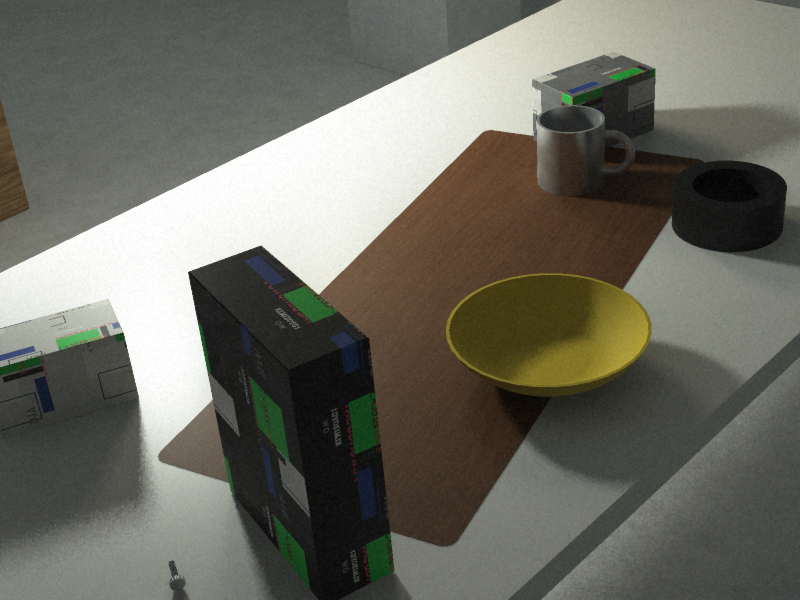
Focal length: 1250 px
**Question:** Quick one: depth of the mug located at <576, 152> (centimetres)?
**Answer:** approximately 138.4 centimeters

**Question:** the depth at the surface at <23, 315> (centimetres)?
**Answer:** approximately 128.7 centimeters

**Question:** Not the pixel distance, the real one: how far is the mug located at <576, 152> from the bolt located at <176, 579> (centimetres)?
**Answer:** approximately 69.0 centimeters

**Question:** Find the depth of the bolt located at <176, 579>. Measure in centimetres.
**Answer:** approximately 92.9 centimeters

**Question:** Distance between the bowl located at <548, 333> and the surface at <49, 408> please
Measure in centimetres.
**Answer:** approximately 46.2 centimeters

**Question:** How far do you reckon the surface at <523, 280> is from the surface at <561, 348> (centimetres)?
**Answer:** approximately 8.2 centimeters

**Question:** Checking: how far is the bowl located at <548, 333> from my camera right now (centimetres)?
**Answer:** approximately 117.7 centimeters

